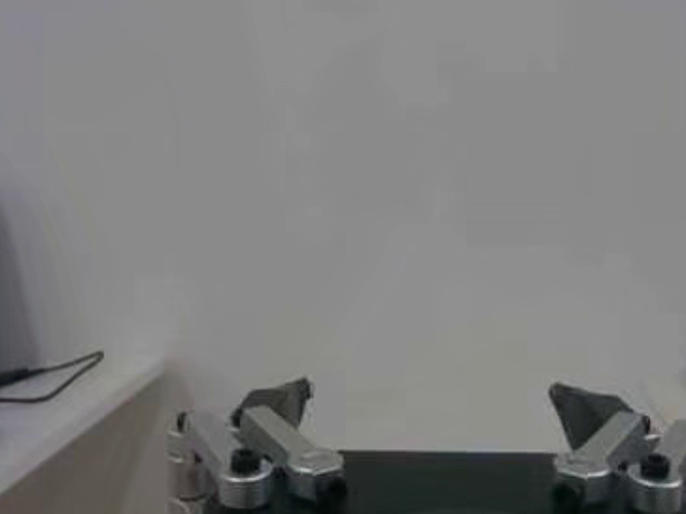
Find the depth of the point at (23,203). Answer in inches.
Depth: 30.4 inches.

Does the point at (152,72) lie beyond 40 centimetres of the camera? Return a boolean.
True

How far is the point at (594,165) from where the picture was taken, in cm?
Approximately 65.6 centimetres.

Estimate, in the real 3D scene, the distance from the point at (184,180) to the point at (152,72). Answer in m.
The distance is about 0.127 metres.

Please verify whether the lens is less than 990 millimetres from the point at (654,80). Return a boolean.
True

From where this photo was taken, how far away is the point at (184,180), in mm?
Depth: 736 millimetres.

